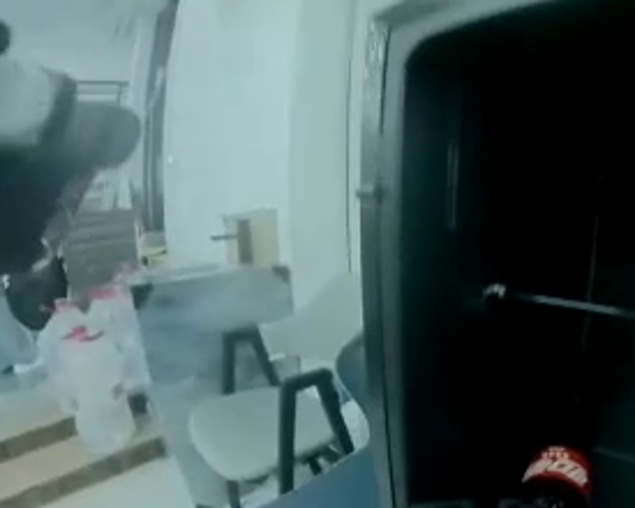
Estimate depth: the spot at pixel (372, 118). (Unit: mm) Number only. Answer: 198
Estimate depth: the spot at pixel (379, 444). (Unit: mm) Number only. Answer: 208
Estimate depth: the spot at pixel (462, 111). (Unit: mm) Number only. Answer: 192
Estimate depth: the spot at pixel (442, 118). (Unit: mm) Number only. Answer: 188
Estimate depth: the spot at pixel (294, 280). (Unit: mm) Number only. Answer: 1322
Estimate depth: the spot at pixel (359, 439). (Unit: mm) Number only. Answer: 842
